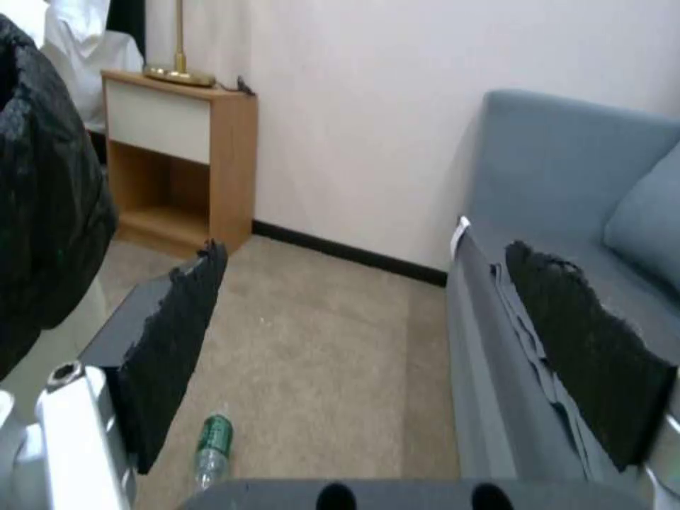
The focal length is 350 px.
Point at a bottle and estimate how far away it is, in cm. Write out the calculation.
Position in the image: (210, 443)
Opposite edges: (196, 451), (229, 454)
Size in the image = sqrt((229 - 196)^2 + (454 - 451)^2) = 33 px
True size ≈ 5.7 cm
Distance = focal length * true size / size in the image = 350 * 5.7 / 33 = 60.5 cm
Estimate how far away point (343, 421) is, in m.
0.77
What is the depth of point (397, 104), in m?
1.25
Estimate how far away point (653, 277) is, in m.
0.80
